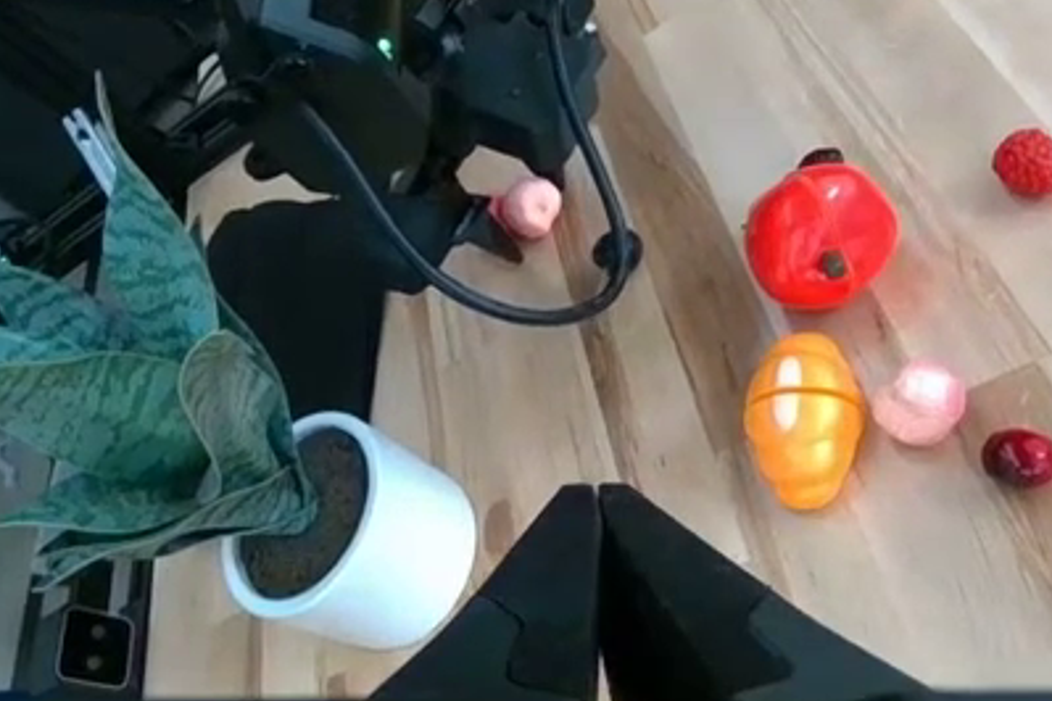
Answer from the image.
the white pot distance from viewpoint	38 cm
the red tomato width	6 cm
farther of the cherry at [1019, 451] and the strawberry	the strawberry
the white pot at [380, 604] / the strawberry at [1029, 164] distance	32 cm
